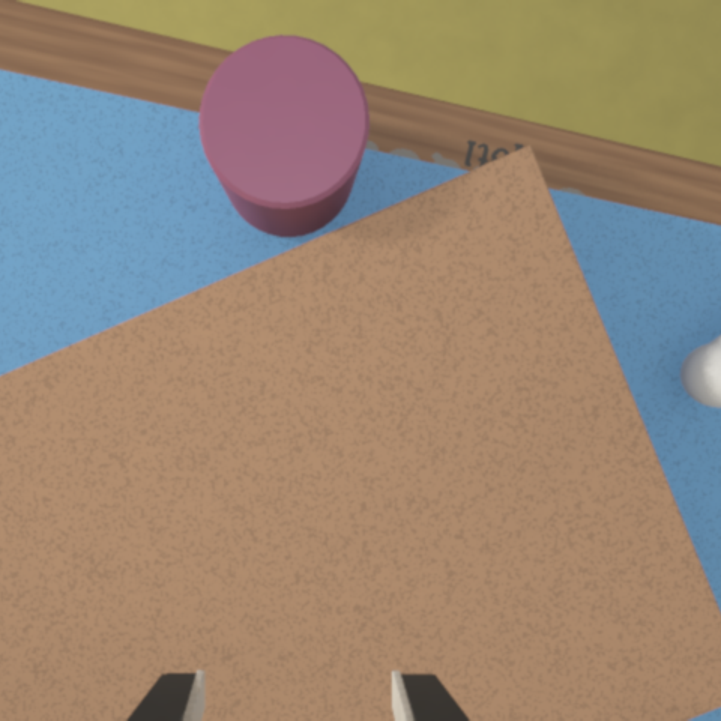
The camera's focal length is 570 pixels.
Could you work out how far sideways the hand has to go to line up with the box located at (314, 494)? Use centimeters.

right: 0.5 centimeters

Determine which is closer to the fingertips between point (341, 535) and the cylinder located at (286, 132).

point (341, 535)

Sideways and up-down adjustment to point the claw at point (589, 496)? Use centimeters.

right: 8.9 centimeters, then up: 2.5 centimeters

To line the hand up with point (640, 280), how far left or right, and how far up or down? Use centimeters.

right: 12.4 centimeters, then up: 9.3 centimeters

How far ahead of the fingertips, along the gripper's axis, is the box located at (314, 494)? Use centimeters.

5.6 centimeters

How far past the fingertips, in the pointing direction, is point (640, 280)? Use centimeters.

9.1 centimeters

